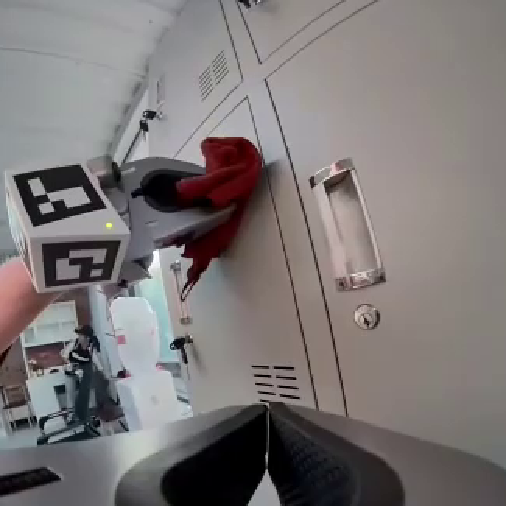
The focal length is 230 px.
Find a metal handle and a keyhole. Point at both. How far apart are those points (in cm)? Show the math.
Metal handle: pixel (341, 224), depth ≈ 18.6 cm
Keyhole: pixel (365, 318), depth ≈ 18.1 cm
Offset in the image plane ≈ 7.8 cm
Depth offset = 18.6 − 18.1 = 0.5 cm
Distance = √(offset in the image plane² + depth offset²) = √(7.8² + 0.5²) = 7.8 cm
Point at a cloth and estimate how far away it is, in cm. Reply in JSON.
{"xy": [226, 175], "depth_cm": 19.8}
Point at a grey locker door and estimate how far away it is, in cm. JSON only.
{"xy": [235, 307], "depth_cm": 28.5}
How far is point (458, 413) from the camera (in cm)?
13.4
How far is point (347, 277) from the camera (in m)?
0.19
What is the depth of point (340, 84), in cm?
16.7
